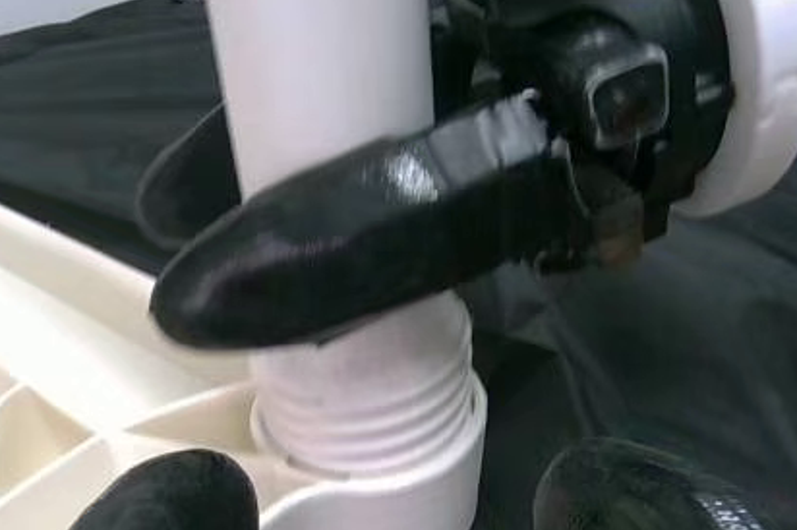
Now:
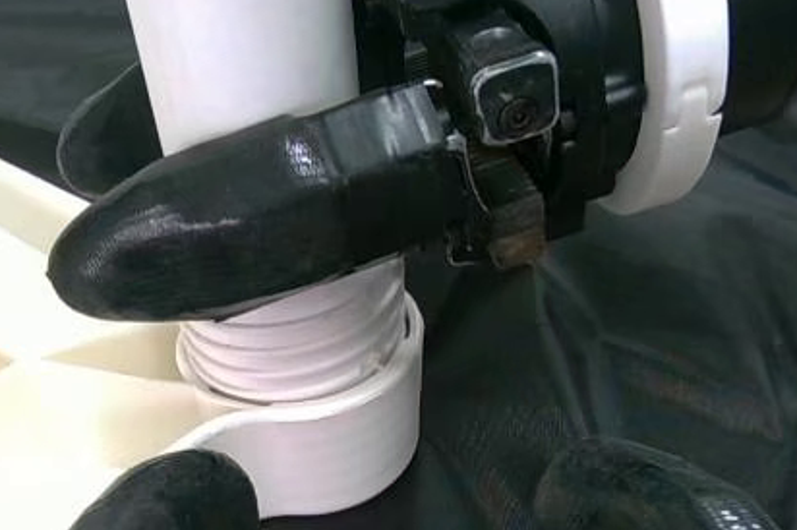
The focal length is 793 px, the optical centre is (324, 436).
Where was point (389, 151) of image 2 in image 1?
moved
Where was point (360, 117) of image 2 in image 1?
moved
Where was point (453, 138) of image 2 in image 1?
moved
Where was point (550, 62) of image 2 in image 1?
moved
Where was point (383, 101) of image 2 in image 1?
moved
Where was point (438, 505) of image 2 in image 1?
out of view
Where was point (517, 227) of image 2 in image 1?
moved
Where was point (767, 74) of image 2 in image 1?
moved
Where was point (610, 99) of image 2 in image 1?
moved
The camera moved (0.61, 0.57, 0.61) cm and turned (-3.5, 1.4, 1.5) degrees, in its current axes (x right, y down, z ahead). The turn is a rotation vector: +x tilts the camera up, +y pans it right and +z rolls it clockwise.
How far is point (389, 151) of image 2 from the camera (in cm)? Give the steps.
Match in image 1: it moved, so can't triangulate
Estimated depth ≈ 10.6 cm
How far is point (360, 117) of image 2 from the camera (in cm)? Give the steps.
Match in image 1: it moved, so can't triangulate
Estimated depth ≈ 10.7 cm
